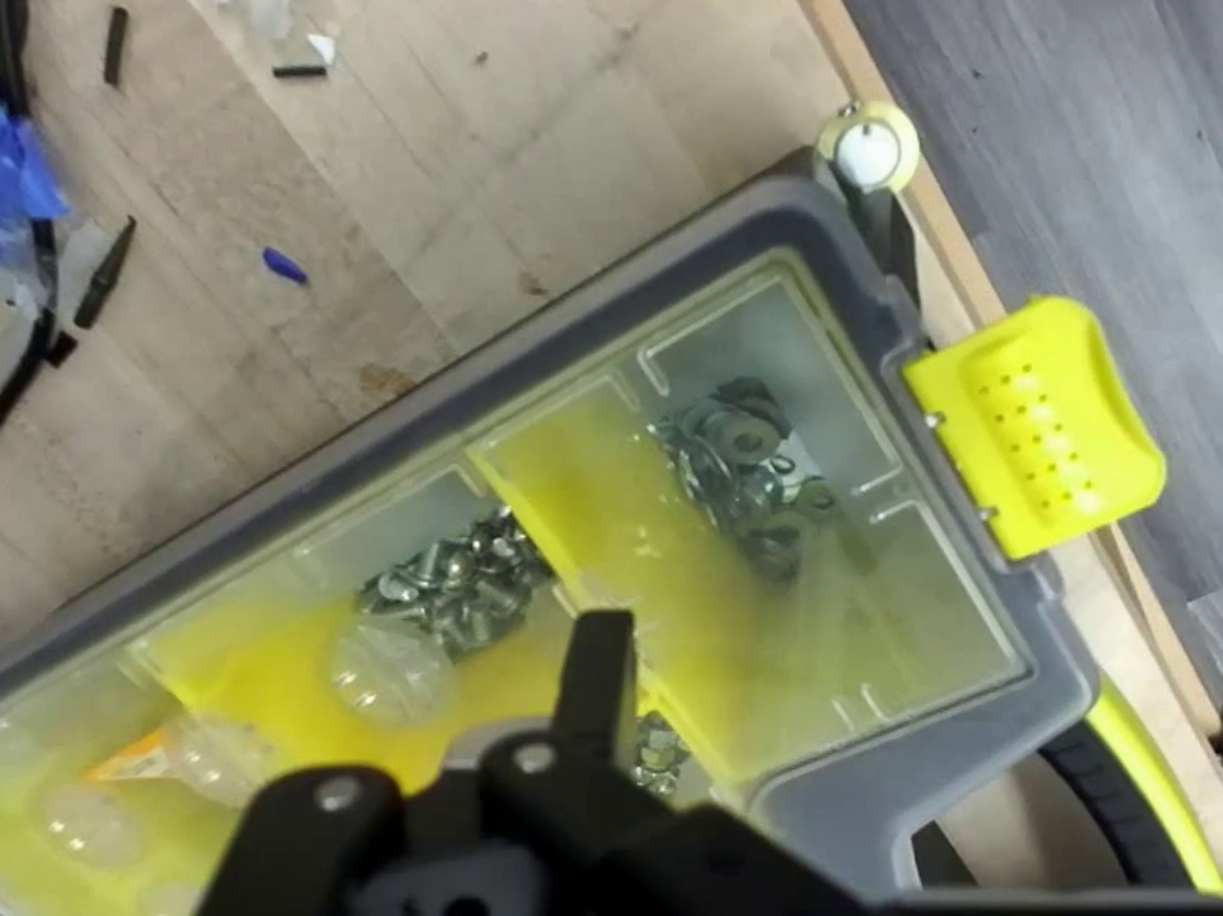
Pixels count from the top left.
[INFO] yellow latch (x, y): [1039, 432]
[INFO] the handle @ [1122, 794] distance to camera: 30.1 cm
